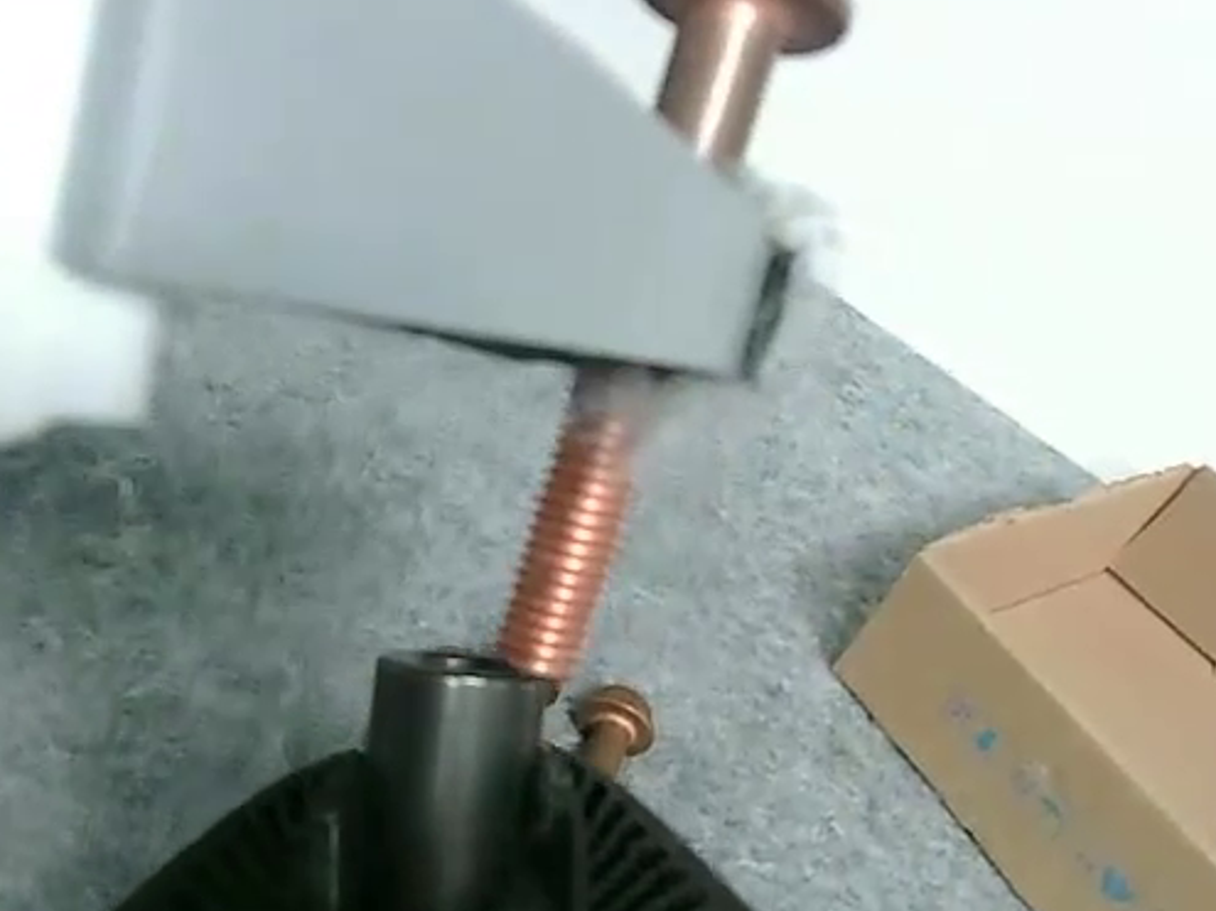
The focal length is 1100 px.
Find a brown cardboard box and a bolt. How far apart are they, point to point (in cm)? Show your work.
Brown cardboard box: pixel (1025, 718), depth: about 27.2 cm
Bolt: pixel (615, 728), depth: about 27.2 cm
Offset in the image plane: about 10.0 cm
Depth offset = 27.2 - 27.2 = 0.0 cm
Distance = sqrt(offset in the image plane^2 + depth offset^2) = sqrt(10.0^2 + 0.0^2) = 10.0 cm
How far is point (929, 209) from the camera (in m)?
0.455
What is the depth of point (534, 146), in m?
0.068
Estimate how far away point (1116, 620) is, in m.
0.377
